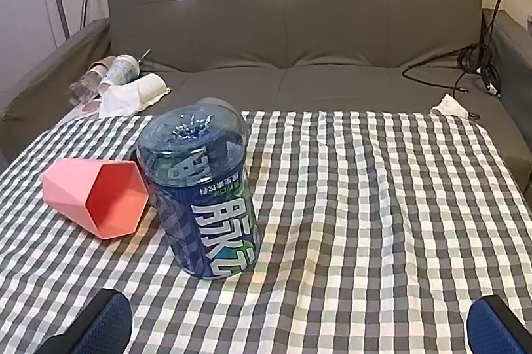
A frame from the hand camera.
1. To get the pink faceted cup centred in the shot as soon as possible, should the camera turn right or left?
left
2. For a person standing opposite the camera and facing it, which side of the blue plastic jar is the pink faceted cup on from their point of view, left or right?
right
